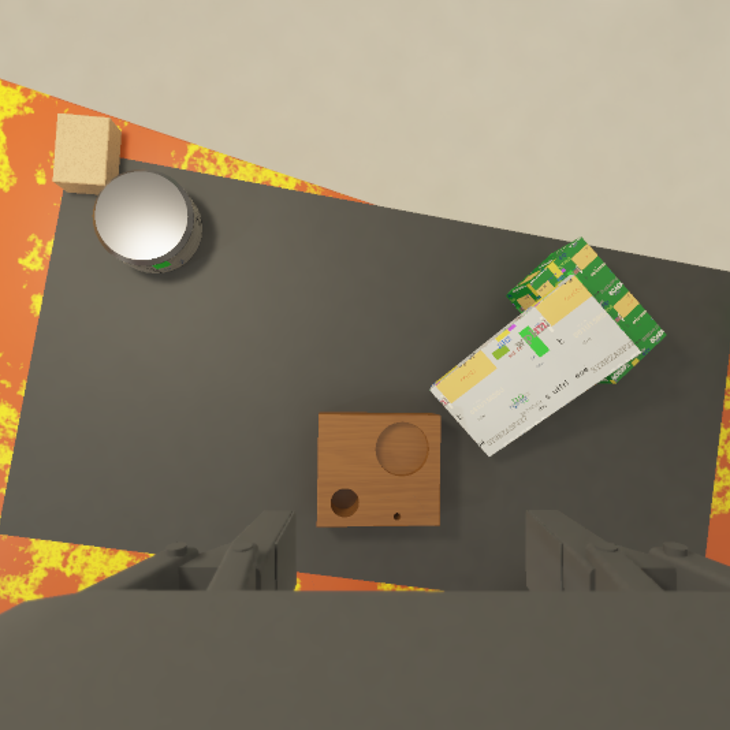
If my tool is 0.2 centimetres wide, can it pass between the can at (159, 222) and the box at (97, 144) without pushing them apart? yes
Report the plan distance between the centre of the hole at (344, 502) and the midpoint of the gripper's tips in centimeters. 5.5
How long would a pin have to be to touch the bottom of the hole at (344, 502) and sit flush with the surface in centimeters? 2.7
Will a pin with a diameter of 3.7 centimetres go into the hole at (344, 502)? no
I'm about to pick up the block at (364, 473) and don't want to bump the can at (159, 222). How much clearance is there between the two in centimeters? 18.6
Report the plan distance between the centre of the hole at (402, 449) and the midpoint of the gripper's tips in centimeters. 4.2
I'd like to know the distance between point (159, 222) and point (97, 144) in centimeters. 9.3
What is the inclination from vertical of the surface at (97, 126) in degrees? 90
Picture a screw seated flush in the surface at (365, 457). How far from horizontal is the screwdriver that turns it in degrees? 90
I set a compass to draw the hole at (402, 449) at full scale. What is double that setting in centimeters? 4.8
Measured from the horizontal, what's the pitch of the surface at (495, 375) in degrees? 24
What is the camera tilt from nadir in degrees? 5
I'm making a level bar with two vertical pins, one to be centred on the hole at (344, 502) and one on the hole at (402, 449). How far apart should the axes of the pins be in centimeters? 6.9
